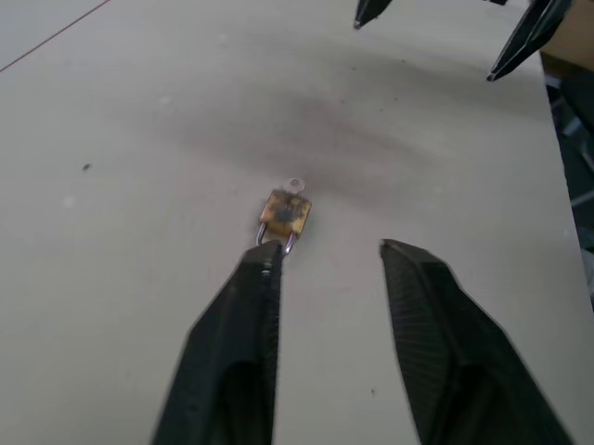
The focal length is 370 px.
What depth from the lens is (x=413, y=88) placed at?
0.294 metres

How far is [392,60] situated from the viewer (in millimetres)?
312

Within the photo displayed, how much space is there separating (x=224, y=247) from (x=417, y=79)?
227 mm

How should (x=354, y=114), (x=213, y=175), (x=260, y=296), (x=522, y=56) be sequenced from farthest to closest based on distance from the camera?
(x=354, y=114)
(x=213, y=175)
(x=522, y=56)
(x=260, y=296)

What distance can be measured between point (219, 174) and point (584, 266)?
0.765ft

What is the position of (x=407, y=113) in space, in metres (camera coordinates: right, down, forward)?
(0.083, -0.083, 0.274)

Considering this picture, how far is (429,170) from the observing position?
0.243m

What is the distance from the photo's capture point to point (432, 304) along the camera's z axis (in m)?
0.069

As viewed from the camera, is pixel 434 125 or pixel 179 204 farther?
pixel 434 125

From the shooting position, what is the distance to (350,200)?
21.4 centimetres

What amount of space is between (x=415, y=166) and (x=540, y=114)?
155mm

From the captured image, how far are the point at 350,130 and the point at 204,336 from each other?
21.1cm

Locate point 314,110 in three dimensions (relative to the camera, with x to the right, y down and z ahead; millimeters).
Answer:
(12, -79, 255)

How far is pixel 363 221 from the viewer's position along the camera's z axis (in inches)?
8.15

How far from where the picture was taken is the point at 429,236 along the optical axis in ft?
0.688

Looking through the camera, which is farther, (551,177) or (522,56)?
(551,177)

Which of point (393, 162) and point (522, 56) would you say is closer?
point (522, 56)

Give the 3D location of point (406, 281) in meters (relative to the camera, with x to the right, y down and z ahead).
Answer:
(0.024, 0.012, 0.080)

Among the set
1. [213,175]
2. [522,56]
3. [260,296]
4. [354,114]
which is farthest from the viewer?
[354,114]

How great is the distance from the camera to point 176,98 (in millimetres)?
234

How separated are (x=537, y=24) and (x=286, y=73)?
0.162m

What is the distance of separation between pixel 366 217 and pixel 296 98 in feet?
0.349

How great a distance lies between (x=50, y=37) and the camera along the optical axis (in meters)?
0.245
